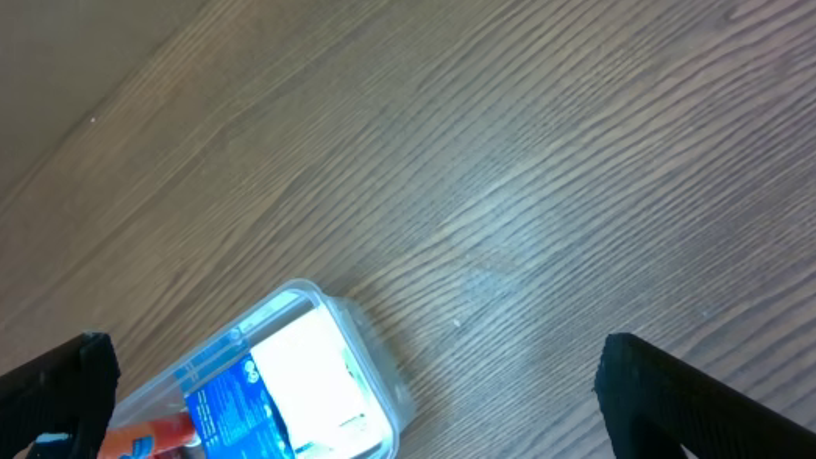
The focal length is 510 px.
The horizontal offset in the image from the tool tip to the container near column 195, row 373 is 5.2 in to the left.
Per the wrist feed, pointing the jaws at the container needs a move down.
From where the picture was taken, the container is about 16.7 in away.
